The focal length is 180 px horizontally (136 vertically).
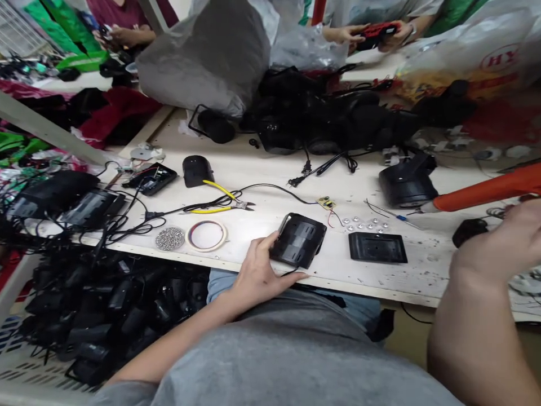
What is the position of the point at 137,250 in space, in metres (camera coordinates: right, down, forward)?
(-0.297, 0.140, 0.357)

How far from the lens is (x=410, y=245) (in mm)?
383

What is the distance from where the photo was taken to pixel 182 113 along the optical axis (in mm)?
581

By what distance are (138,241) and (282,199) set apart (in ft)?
1.165

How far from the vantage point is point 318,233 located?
326 mm

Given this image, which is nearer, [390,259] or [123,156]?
[390,259]

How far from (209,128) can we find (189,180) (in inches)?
8.55

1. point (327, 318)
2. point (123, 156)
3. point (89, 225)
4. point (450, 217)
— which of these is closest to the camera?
point (327, 318)

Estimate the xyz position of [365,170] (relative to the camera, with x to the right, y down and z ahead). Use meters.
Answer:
(0.231, -0.105, 0.469)

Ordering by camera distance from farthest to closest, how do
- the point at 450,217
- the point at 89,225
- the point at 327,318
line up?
the point at 450,217
the point at 89,225
the point at 327,318

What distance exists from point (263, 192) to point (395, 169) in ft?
0.907

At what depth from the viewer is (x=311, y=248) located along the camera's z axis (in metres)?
0.313

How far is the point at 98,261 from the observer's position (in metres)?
0.675

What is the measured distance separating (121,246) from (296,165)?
49.3 cm

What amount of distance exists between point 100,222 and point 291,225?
1.391 ft

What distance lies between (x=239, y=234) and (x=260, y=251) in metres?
0.112

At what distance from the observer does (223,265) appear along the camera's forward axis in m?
0.347

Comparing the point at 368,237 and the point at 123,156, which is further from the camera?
the point at 123,156

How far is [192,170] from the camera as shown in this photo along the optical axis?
418 mm

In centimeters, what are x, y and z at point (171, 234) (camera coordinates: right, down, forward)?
(-22.4, 9.5, 37.2)

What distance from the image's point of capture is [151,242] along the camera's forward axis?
361 mm

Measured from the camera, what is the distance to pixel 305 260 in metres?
0.305

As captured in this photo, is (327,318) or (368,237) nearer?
(327,318)
